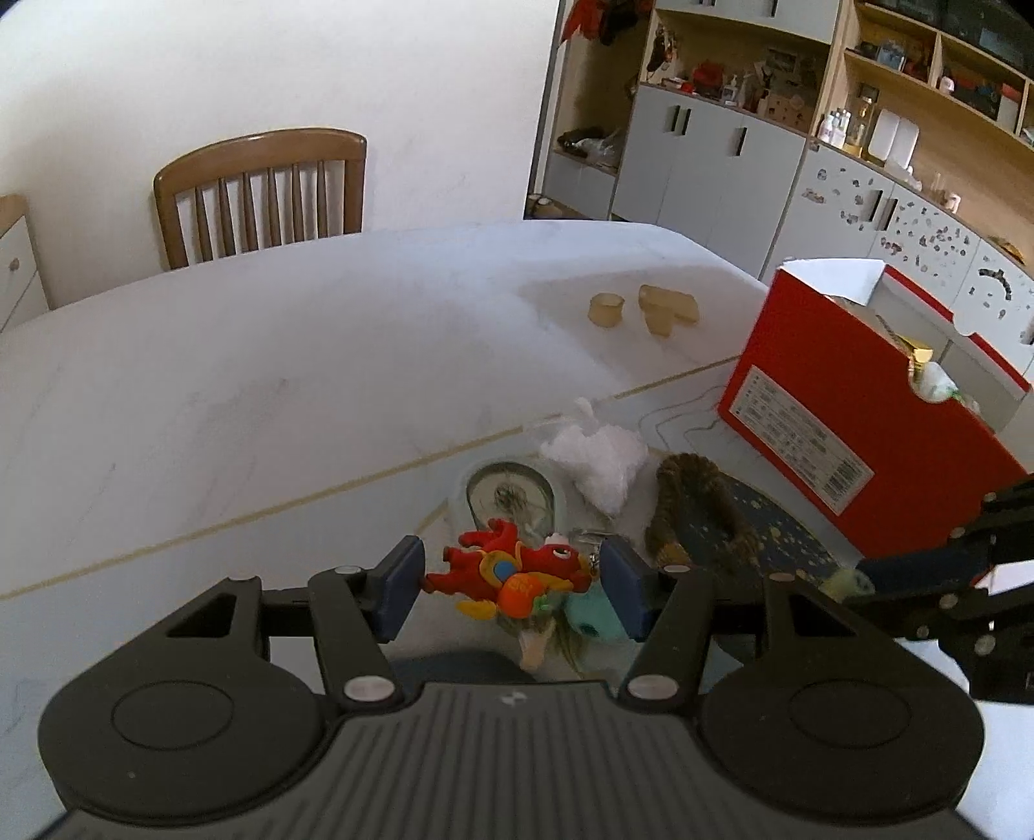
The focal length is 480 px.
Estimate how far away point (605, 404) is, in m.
0.29
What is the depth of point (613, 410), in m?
0.29
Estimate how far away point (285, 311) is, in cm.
32.1
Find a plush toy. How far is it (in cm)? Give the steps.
Location: (511, 579)
Edges: (443, 556), (577, 592)
Size in pixels = √((577 − 443)² + (592 − 556)²) = 139 px
Physical size ≈ 4.5 cm
Distance from the camera = focal length × physical size ÷ size in pixels = 480 × 4.5 ÷ 139 = 15.5 cm
